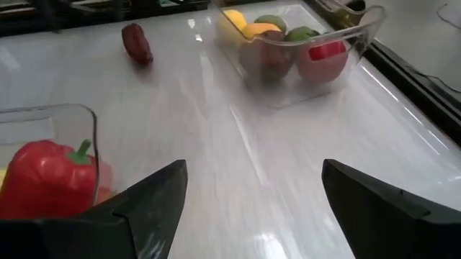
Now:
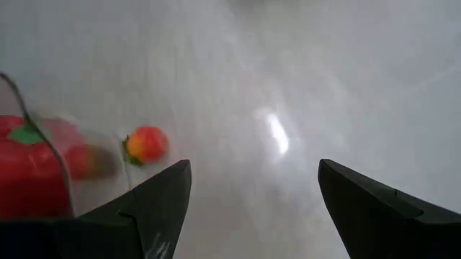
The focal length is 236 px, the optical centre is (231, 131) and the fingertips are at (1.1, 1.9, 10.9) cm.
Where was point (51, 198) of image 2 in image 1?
[76, 210]
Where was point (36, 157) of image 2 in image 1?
[77, 173]
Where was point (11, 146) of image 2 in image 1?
[61, 160]
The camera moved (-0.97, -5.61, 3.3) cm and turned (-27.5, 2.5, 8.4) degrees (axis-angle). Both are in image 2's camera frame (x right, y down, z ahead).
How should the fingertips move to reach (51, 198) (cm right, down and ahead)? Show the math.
In image 1: (76, 210)
Lens distortion: small
Without the rotation = (76, 210) rotated by (27.5, -2.5, -8.4) degrees = (76, 116)
Parallax in y = 116 − 198 = -82 px
Pixels from centre = 116 − 131 = -15 px
Depth = (focal length × move down − pixels from centre × move ahead) / parallax = (236 × (-5.61) − (-15) × 3.3) / (-82) = (-1323.96 − (-49.5)) / (-82) = -1274.46 / (-82) = 15.5 cm
Right of the camera ≈ -12.1 cm
Down from the camera ≈ 4.5 cm
Offset = (right, down, depth) − fingertips = (-12.1, 4.5, 15.5) − (1.1, 1.9, 10.9) = (-13.2, 2.6, 4.6) cm
Between the fingers? no
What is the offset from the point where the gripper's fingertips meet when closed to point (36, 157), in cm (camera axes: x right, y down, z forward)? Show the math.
In image 1: (77, 173)
Lens distortion: small
Without the rotation = (77, 173) rotated by (27.5, -2.5, -8.4) degrees = (60, 81)
Parallax in y = 81 − 157 = -76 px
Pixels from centre = 81 − 131 = -50 px
Depth = (focal length × move down − pixels from centre × move ahead) / parallax = (236 × (-5.61) − (-50) × 3.3) / (-76) = (-1323.96 − (-165)) / (-76) = -1158.96 / (-76) = 15.2 cm
Right of the camera ≈ -12.8 cm
Down from the camera ≈ 1.7 cm
Offset = (right, down, depth) − fingertips = (-12.8, 1.7, 15.2) − (1.1, 1.9, 10.9) = (-13.9, -0.2, 4.3) cm
Between the fingers? no
